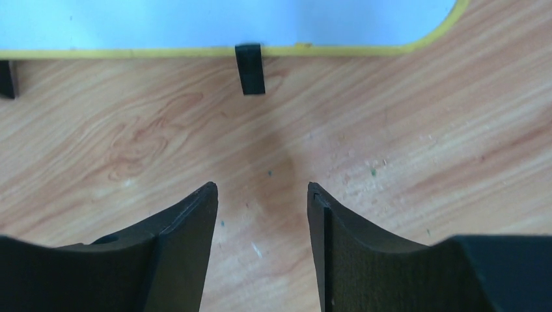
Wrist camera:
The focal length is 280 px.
The lateral offset of the whiteboard at pixel [43, 24] from the gripper fingertips is 107 mm left.
The distance from the camera to the whiteboard at pixel [43, 24] comes out to 136 mm.
